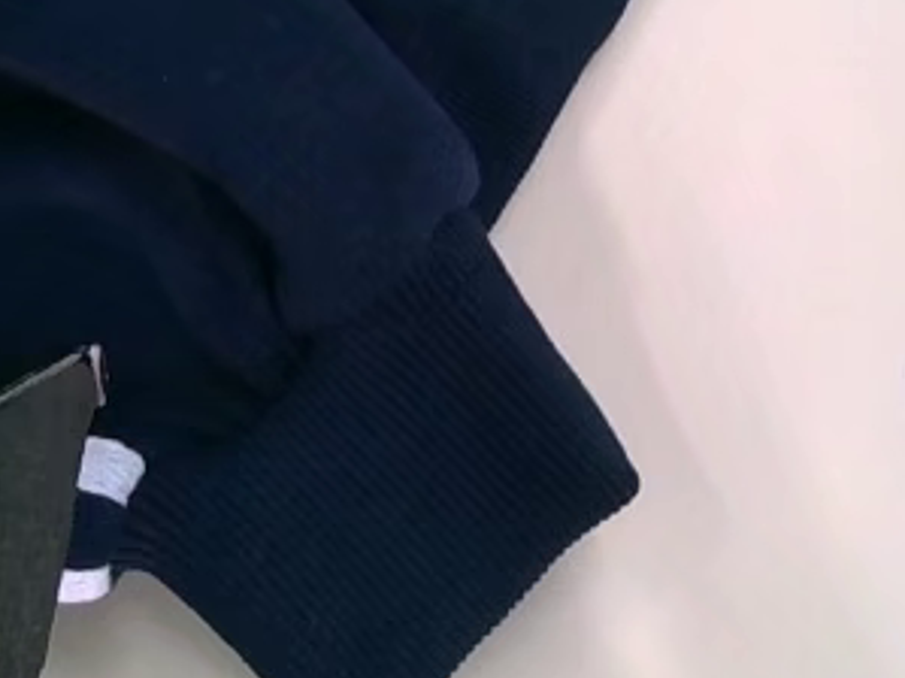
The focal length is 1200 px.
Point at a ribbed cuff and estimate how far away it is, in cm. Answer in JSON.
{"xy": [355, 540], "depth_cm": 14.8}
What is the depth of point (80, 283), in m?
0.143
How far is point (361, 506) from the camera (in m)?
0.149
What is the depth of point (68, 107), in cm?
15.0
